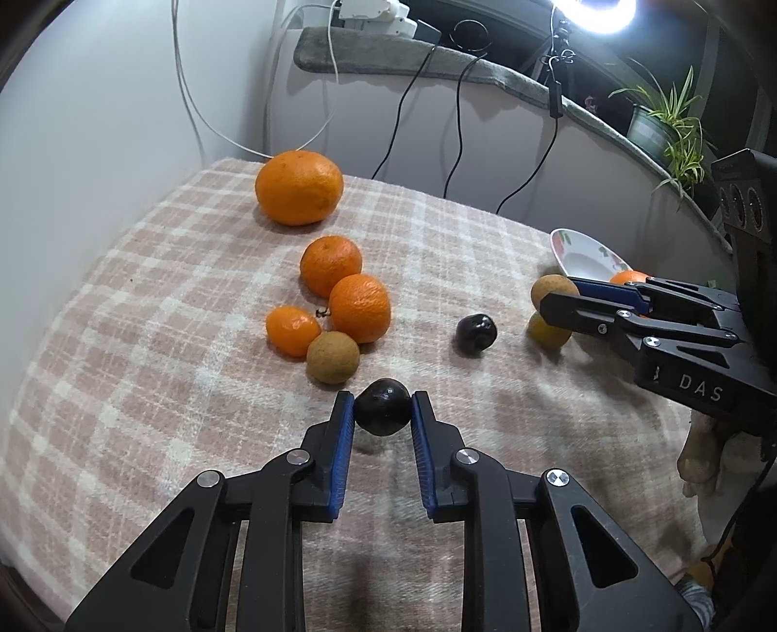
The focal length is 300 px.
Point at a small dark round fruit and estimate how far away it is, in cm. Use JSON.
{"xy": [381, 406], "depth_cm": 10.8}
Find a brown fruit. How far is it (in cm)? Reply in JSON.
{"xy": [546, 288], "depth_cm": 14.9}
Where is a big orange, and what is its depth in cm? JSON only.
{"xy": [298, 187], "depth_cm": 19.8}
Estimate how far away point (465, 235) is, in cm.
27.4
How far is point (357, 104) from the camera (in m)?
0.386
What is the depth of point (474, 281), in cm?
22.9
